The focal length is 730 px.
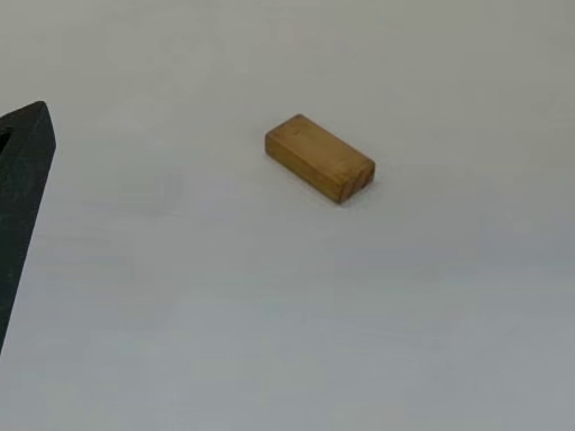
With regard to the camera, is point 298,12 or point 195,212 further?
point 298,12

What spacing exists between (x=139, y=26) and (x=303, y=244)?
22.8cm

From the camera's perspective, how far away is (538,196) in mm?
426

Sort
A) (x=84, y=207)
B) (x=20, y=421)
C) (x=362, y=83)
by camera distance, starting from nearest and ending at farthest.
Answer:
(x=20, y=421) < (x=84, y=207) < (x=362, y=83)

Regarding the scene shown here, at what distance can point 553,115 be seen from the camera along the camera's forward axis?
1.579 ft

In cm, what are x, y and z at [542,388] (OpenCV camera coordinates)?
(11.3, 7.7, 33.9)

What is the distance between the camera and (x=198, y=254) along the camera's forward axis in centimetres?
37.2

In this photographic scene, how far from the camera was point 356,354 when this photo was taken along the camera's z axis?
0.342 m

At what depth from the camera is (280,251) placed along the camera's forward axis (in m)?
0.379

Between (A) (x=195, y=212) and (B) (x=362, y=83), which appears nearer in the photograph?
(A) (x=195, y=212)

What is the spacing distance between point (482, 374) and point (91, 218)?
8.19 inches

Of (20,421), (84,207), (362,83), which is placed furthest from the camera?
(362,83)

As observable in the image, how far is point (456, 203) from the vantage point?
416mm

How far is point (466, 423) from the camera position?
0.323m

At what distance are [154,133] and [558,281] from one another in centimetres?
23.7

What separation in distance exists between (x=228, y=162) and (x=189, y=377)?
0.142m

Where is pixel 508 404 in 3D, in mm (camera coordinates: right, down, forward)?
(96, 83, 331)

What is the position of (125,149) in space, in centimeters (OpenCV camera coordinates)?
(-9.6, -3.8, 42.1)

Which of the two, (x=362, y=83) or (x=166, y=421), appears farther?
(x=362, y=83)

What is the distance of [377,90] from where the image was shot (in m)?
0.482

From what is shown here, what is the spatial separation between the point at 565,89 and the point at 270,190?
0.230 metres

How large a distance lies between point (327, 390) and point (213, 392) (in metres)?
0.050

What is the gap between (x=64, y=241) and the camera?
1.209 ft
